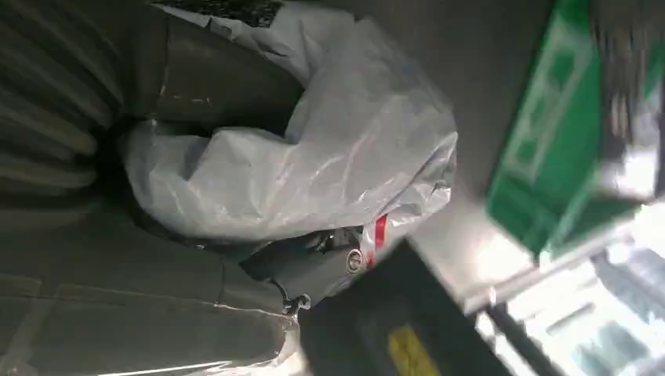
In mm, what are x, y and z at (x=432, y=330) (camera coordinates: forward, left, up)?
(276, -81, -115)

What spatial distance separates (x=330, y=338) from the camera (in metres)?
0.28

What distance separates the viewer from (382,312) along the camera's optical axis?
292 millimetres

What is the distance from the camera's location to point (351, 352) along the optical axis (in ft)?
0.89

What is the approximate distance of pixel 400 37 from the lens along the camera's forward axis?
241 mm

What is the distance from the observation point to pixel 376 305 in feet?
0.97

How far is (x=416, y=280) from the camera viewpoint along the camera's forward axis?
0.31 m

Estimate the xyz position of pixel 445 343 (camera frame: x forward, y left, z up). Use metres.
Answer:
(0.268, -0.090, -0.122)

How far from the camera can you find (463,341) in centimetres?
26.8

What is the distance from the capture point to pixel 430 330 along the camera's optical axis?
0.28 meters

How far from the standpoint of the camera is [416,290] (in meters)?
0.30
